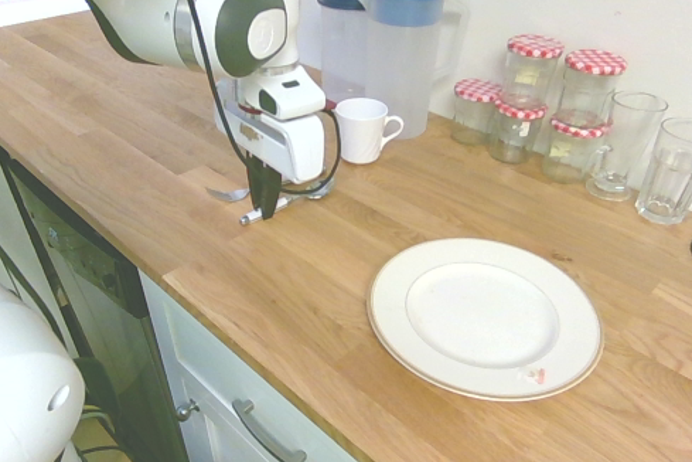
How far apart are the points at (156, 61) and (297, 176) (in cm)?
19.4
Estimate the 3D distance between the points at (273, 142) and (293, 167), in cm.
4.5
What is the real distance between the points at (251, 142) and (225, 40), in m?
0.20
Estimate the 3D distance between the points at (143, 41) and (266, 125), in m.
0.17
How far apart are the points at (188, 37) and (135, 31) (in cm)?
6.3
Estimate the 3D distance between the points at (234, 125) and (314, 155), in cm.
14.5
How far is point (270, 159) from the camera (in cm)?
68.6
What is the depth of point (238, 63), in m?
0.53
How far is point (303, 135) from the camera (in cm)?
63.0
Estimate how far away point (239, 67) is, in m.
0.54
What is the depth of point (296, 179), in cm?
65.8
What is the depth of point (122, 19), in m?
0.54
